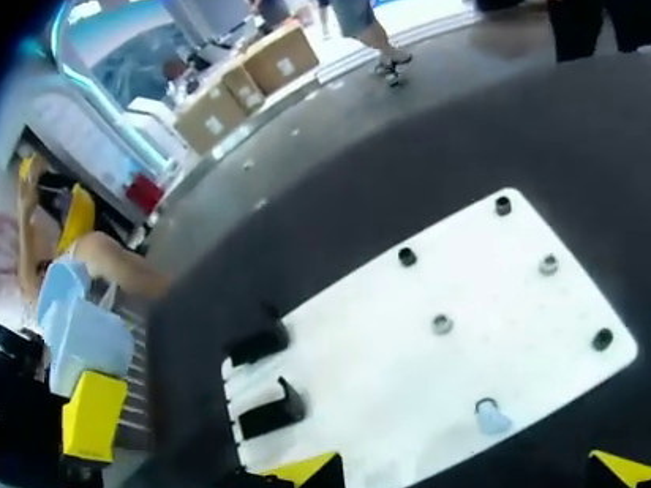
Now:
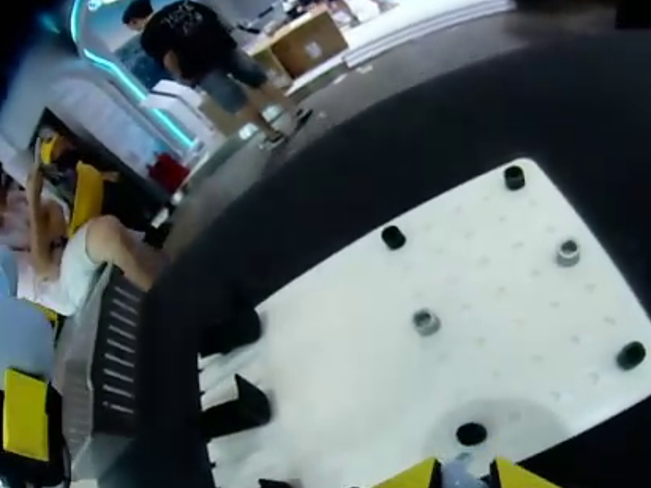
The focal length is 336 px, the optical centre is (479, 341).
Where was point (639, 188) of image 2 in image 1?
[604, 208]
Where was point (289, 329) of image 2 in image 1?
[317, 337]
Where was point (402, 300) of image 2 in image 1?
[420, 308]
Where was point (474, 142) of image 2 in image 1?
[465, 172]
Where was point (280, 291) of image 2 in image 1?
[306, 303]
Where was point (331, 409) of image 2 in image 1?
[363, 402]
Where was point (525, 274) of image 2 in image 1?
[517, 283]
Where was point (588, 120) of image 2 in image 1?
[561, 149]
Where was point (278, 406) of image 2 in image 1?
[312, 405]
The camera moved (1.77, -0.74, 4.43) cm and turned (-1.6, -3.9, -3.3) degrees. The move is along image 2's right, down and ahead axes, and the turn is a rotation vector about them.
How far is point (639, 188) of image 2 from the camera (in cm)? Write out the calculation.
Match in image 1: (604, 208)
Lens distortion: too large to triangulate
Estimated depth ~ 17.3 cm
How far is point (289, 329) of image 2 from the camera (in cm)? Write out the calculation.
Match in image 1: (317, 337)
Lens distortion: too large to triangulate
Estimated depth ~ 18.9 cm
